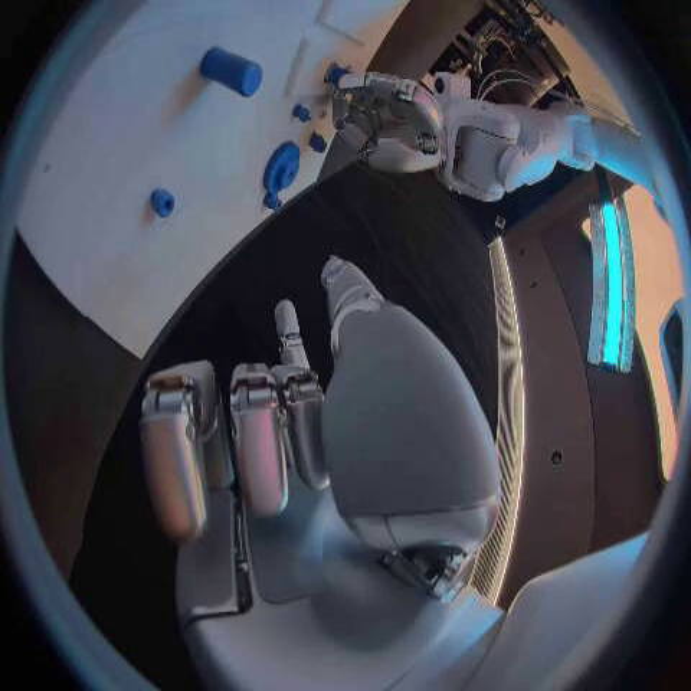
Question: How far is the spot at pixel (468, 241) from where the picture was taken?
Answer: 165cm

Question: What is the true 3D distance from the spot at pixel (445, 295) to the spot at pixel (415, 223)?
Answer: 45cm

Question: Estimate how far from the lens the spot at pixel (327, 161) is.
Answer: 33cm

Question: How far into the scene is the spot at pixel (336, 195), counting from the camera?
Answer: 90cm

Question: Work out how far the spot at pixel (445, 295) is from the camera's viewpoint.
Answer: 115cm

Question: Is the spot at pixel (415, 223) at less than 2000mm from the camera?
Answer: yep

